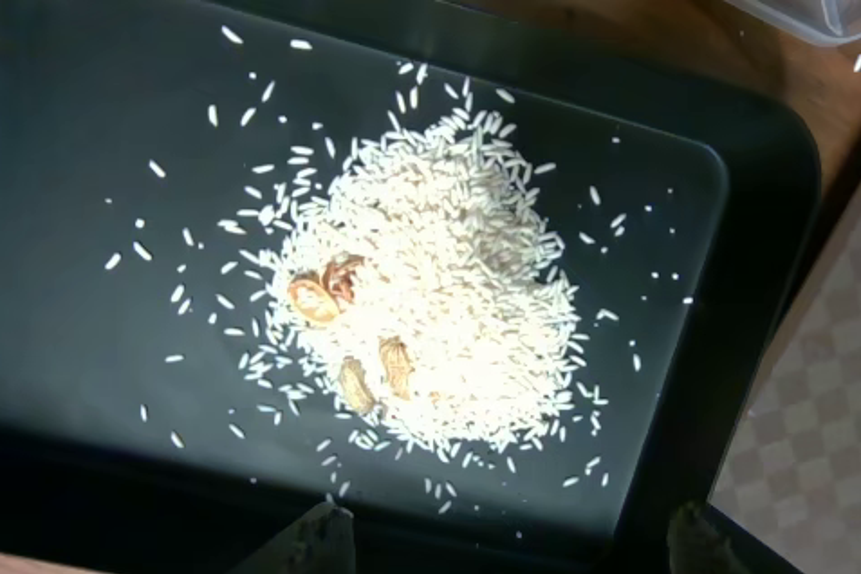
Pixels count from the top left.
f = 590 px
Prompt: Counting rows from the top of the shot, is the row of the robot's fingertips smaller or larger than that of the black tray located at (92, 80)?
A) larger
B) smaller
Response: A

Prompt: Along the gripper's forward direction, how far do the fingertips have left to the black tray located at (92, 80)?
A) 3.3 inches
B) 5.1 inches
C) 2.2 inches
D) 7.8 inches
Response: B

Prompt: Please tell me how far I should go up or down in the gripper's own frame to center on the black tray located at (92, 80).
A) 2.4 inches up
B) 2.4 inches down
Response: A

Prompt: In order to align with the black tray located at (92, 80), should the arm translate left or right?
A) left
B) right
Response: A

